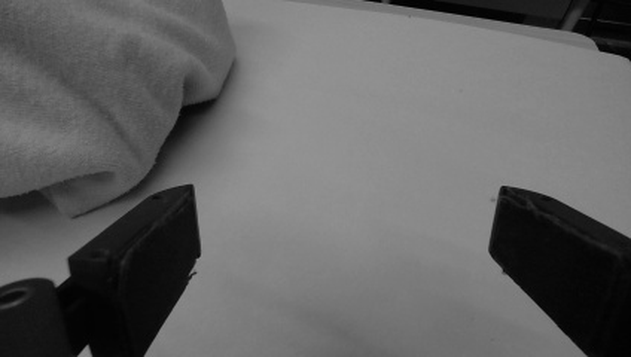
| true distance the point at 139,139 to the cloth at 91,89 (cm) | 3.1 |
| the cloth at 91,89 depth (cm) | 15.7 |
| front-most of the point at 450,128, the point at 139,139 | point at 139,139 |
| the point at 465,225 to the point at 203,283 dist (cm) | 13.2 |
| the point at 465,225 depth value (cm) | 16.7 |
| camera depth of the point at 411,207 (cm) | 17.5 |
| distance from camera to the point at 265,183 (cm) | 18.6 |
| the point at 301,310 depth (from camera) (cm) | 13.8 |
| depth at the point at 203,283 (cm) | 14.6 |
